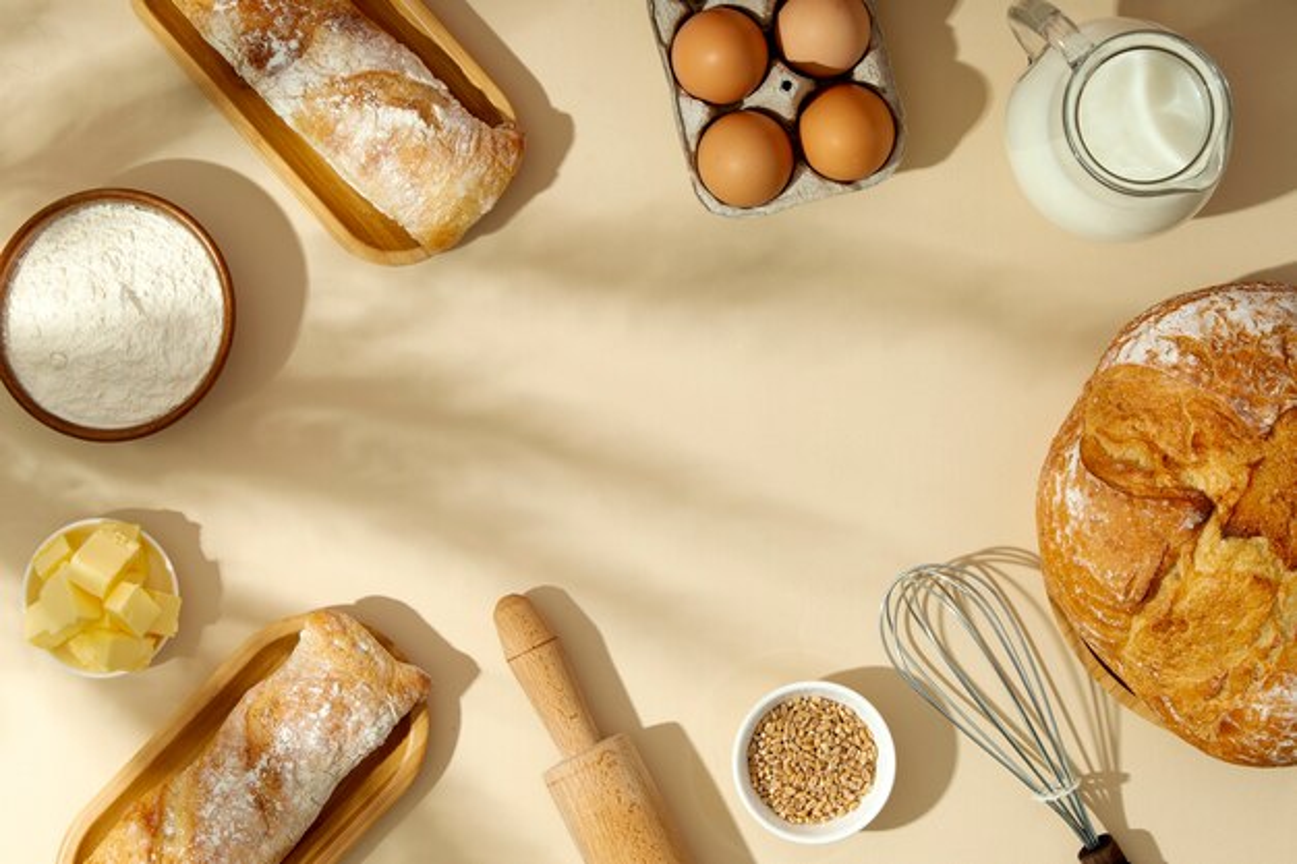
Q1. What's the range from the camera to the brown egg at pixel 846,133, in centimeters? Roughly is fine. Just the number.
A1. 97

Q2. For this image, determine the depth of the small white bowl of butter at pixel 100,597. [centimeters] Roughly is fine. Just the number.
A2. 100

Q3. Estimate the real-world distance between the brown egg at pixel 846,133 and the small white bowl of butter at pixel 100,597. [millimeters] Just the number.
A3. 403

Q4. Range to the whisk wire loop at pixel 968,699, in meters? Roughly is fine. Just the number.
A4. 1.04

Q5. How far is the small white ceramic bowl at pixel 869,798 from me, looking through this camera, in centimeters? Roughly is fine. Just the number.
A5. 102

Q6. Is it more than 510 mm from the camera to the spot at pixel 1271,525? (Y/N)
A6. Y

